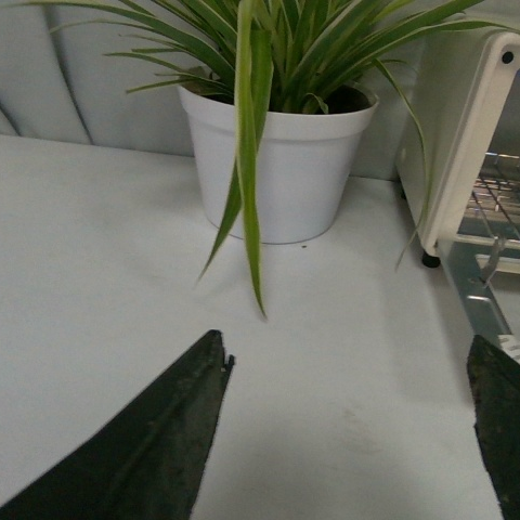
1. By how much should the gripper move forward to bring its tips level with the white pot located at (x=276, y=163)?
0.265 metres
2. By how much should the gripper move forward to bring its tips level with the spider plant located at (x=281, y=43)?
0.308 metres
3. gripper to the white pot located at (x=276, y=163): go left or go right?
left
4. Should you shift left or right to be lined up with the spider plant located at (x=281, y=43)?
left
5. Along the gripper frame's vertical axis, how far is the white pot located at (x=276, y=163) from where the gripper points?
down by 0.036 metres
